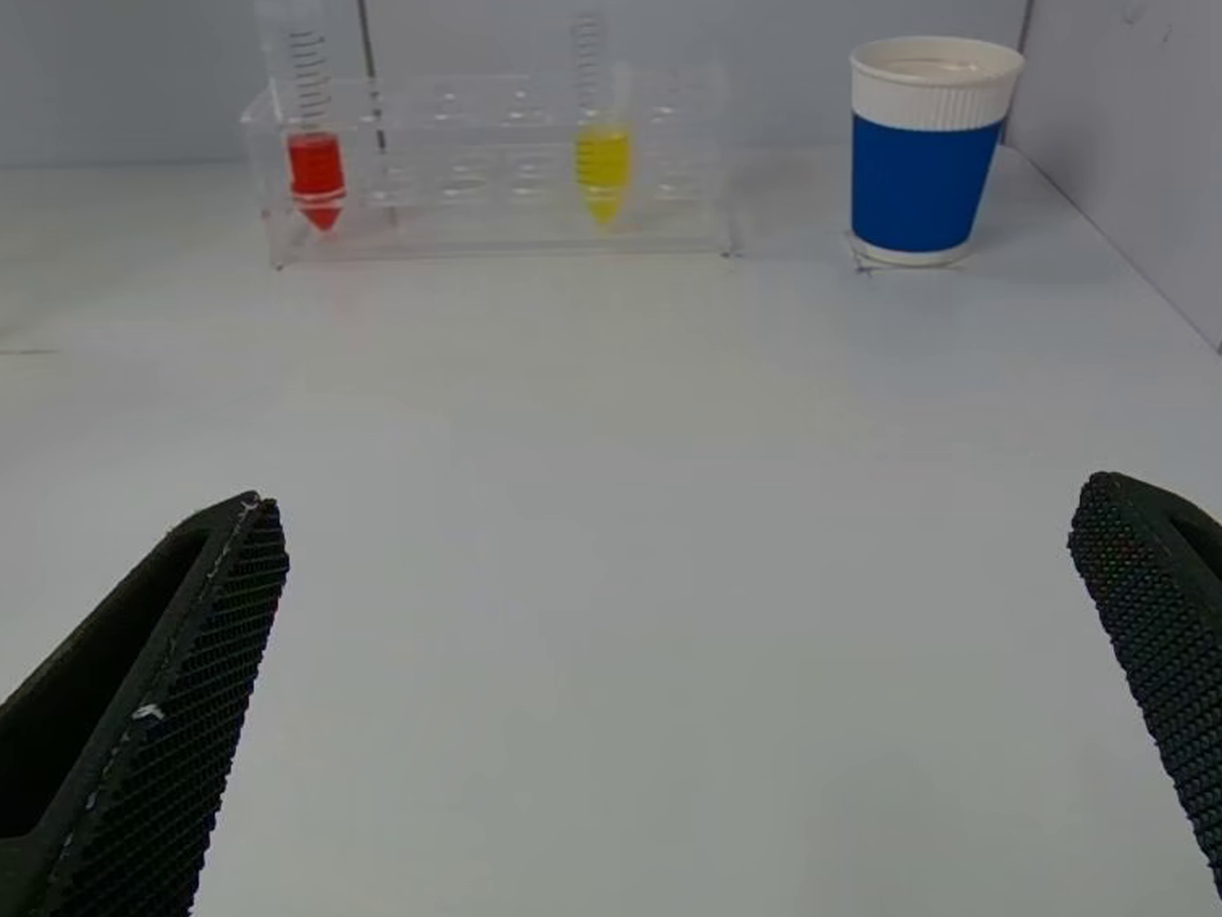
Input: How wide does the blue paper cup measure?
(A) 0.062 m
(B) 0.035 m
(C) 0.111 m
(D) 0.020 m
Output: A
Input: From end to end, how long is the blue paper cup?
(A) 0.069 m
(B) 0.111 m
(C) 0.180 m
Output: B
